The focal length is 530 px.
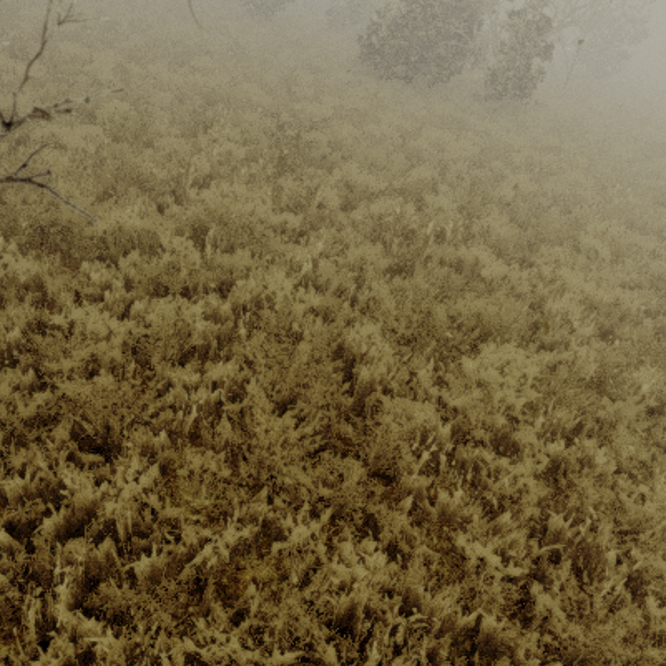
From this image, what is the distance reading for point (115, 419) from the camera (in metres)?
3.78

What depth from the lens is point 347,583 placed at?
10.9 feet

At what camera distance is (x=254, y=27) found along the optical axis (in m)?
22.2

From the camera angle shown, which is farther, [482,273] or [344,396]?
[482,273]

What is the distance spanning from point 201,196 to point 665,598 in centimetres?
603

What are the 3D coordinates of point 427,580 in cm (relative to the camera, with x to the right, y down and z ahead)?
(62, 161, 371)

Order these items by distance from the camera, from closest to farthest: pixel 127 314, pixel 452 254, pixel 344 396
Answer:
1. pixel 344 396
2. pixel 127 314
3. pixel 452 254

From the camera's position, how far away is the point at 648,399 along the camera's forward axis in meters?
5.45

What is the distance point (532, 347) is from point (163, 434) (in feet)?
11.9

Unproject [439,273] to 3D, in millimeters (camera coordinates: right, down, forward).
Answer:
(1278, -754, 6432)

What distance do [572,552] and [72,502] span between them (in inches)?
137

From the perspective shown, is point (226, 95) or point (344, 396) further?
point (226, 95)

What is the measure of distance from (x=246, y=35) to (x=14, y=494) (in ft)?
63.4

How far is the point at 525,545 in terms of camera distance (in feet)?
12.7

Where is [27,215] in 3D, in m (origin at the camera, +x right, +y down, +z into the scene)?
(-3.46, -1.35, 5.81)

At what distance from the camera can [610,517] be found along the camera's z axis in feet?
12.9

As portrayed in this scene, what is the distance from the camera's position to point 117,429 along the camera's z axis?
12.5 feet

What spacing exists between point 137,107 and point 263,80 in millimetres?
4843

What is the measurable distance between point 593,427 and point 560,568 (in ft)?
6.04

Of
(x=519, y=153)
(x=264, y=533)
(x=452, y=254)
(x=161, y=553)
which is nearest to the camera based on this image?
(x=161, y=553)

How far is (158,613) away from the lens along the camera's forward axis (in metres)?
2.85

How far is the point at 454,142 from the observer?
37.0 ft

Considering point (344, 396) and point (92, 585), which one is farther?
point (344, 396)
